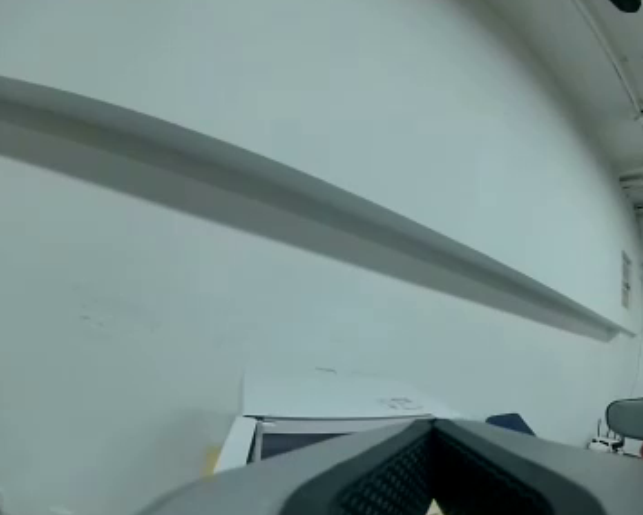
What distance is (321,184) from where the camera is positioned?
0.782 m

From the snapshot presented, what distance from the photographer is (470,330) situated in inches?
40.18

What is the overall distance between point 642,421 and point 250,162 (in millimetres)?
876

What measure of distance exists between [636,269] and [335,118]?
338.3cm

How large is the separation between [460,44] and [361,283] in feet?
4.040

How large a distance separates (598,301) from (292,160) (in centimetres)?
208.6

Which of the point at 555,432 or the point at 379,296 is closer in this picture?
the point at 379,296

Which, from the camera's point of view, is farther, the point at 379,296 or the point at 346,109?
the point at 379,296

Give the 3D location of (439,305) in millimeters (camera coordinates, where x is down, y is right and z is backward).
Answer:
(187, 453, -988)

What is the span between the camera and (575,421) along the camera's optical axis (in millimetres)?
1201

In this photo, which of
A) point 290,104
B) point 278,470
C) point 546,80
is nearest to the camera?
point 278,470

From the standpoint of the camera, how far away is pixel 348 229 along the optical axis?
36.44 inches

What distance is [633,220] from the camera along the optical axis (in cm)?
177.0

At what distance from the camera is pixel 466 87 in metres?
0.999

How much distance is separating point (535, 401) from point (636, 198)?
9.748 ft

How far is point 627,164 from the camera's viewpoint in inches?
61.70

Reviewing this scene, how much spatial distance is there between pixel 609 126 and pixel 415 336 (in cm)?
258.2

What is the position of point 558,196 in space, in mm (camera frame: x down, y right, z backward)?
(-402, 1301, -1157)

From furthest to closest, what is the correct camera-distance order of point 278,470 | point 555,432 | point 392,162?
point 555,432 > point 392,162 > point 278,470

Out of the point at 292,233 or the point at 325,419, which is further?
the point at 292,233

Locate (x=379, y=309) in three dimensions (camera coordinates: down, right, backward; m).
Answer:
(0.177, 0.193, -0.917)

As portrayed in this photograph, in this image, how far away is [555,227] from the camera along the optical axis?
1.105 m

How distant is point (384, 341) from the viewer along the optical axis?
2.961 feet
